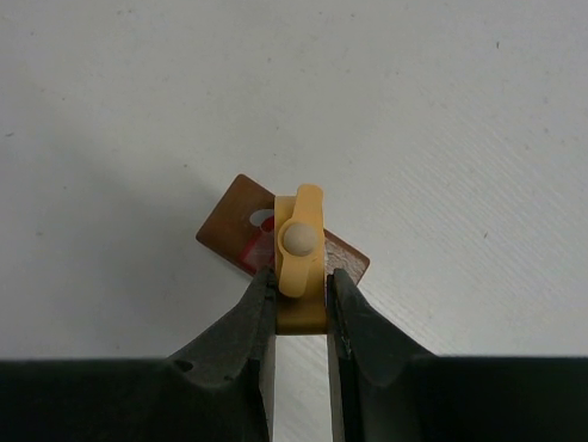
Give the depth of the spot at pixel (338, 288) relative to the camera. [mm]
124 mm.
How far is the spot at pixel (456, 72) from me, looking through this camera? [mm]
298 mm.
What's the distance from my viewpoint to the spot at pixel (489, 339)? [mm]
281 mm.
Taking depth into account, what's the distance between the spot at pixel (456, 72) and the spot at pixel (338, 288)? [mm]
228 mm.
depth from camera for the spot at pixel (234, 287)
[mm]
269 mm.
